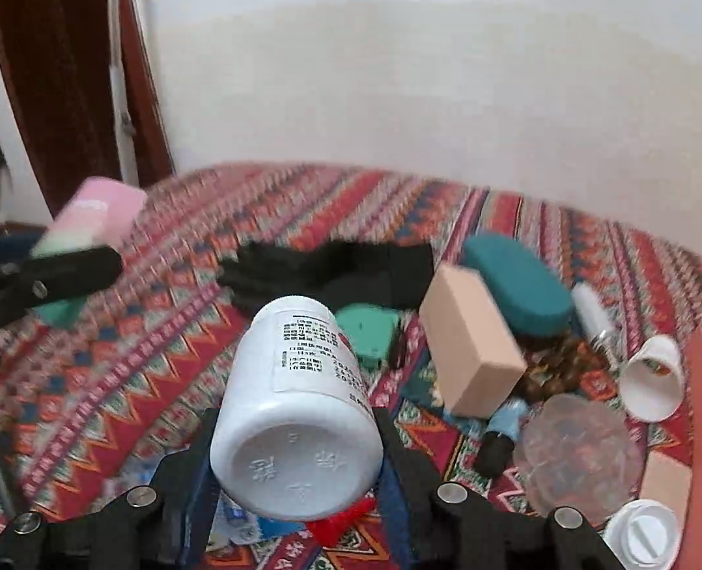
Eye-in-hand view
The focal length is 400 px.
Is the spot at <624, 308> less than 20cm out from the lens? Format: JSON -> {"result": false}
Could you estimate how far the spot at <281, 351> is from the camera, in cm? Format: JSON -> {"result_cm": 10.7}
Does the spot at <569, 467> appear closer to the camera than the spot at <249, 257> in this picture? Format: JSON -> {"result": true}
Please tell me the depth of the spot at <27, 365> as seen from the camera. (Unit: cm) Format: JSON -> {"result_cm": 33.6}
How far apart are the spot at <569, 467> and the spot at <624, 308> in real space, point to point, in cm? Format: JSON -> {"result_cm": 22.9}
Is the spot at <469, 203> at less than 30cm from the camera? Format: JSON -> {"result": false}
